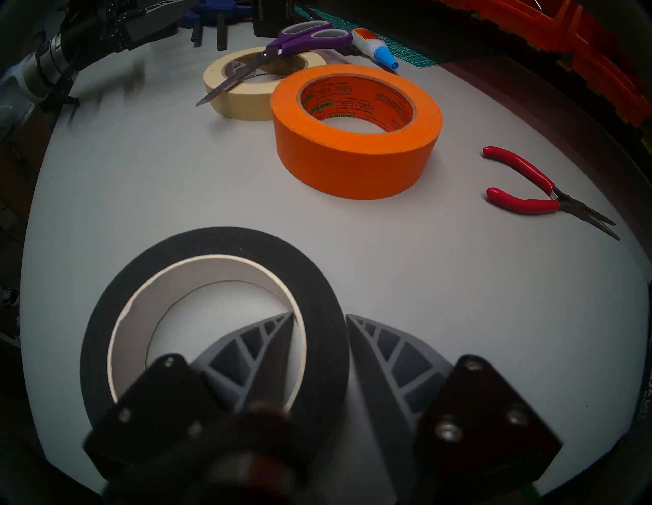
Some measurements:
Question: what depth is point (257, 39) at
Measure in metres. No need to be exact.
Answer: 0.32 metres

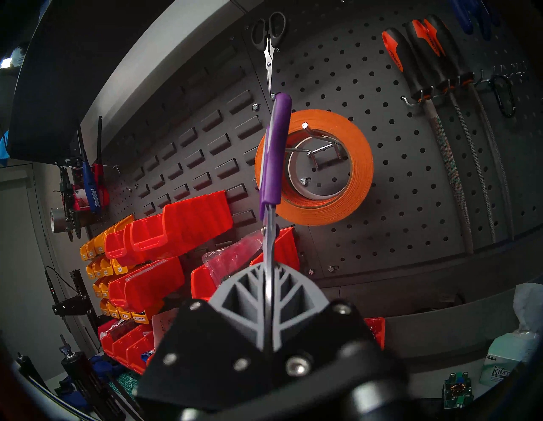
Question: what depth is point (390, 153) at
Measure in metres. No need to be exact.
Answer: 0.27 metres

